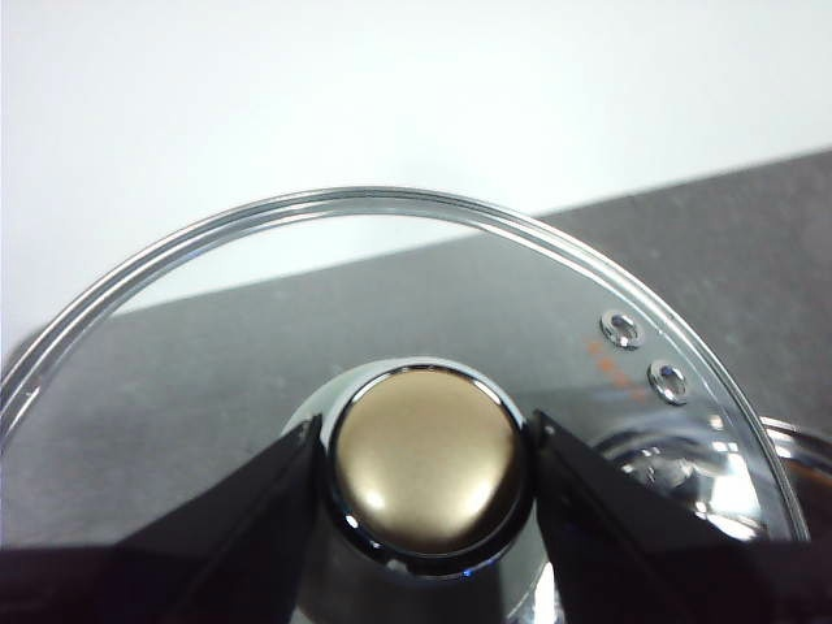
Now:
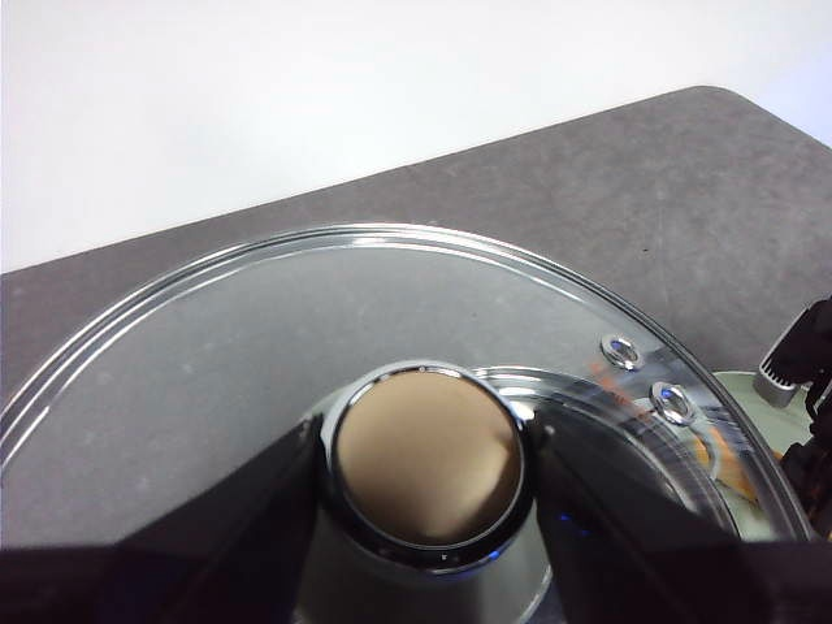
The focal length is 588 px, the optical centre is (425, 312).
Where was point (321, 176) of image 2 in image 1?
[541, 204]
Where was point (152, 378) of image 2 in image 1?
hidden
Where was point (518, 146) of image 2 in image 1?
[758, 176]
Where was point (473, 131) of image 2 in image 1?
[707, 161]
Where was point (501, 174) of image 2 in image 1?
[736, 206]
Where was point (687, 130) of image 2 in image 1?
out of view
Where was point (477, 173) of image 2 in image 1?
[708, 204]
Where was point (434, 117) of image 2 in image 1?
[665, 146]
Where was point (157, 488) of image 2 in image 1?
hidden
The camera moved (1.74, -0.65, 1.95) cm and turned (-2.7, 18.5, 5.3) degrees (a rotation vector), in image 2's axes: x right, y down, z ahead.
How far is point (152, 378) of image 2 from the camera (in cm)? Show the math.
Match in image 1: hidden, so can't triangulate
Depth by eye ≈ 16.8 cm
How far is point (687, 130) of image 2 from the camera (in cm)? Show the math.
Match in image 1: out of view, so can't triangulate
Depth by eye ≈ 90.6 cm
